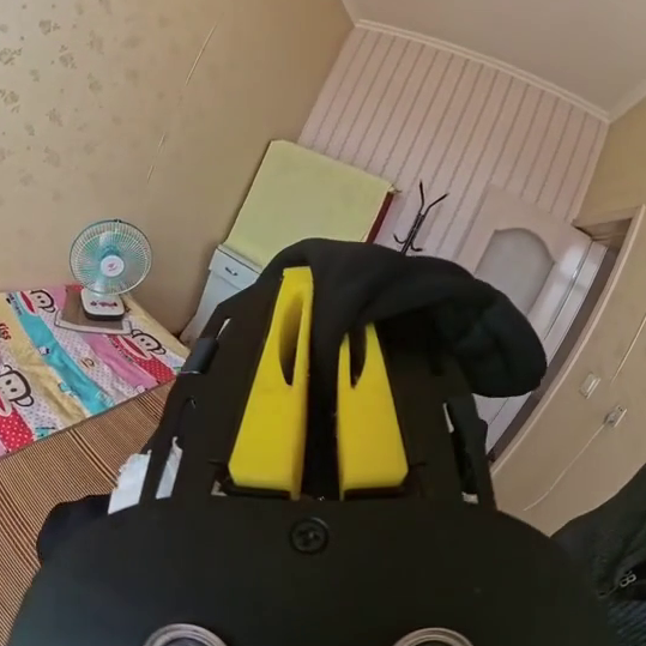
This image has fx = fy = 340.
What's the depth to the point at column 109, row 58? Close to 0.988 m.
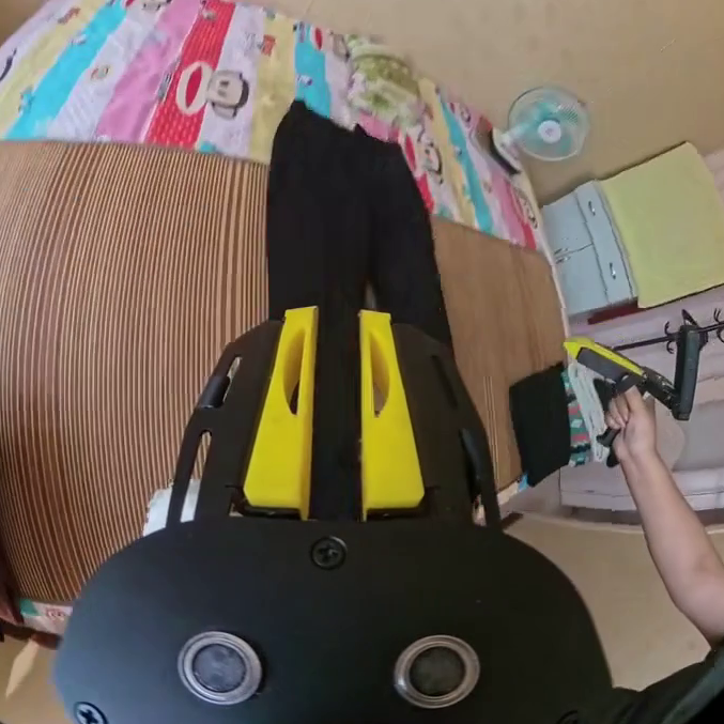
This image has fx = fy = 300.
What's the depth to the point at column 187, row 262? Close to 0.450 m.
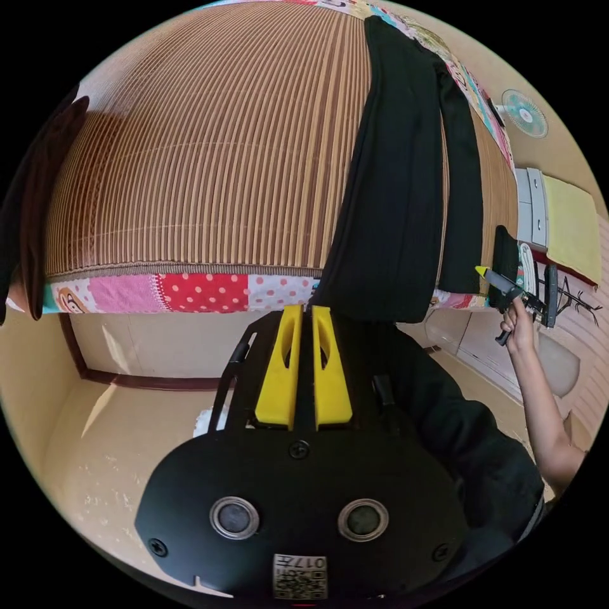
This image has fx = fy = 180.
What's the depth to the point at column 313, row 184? Close to 0.229 m.
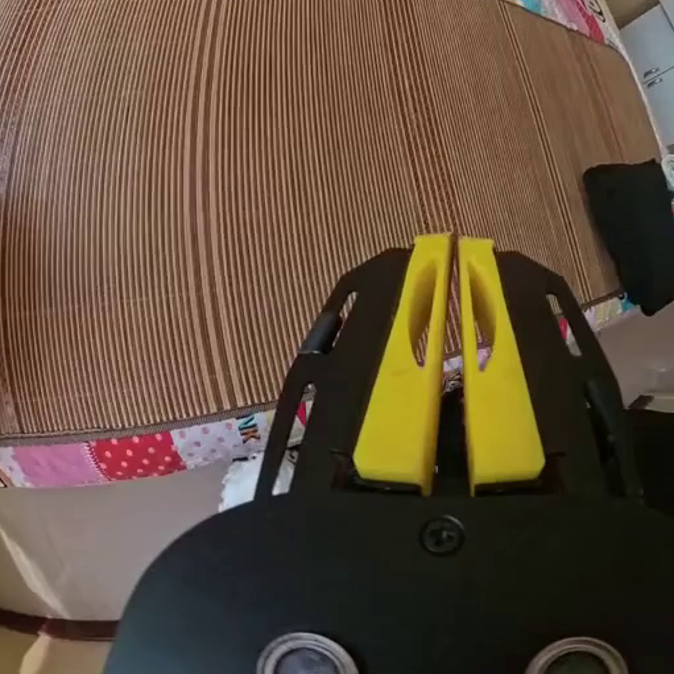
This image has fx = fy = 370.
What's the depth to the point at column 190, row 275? Close to 0.481 m.
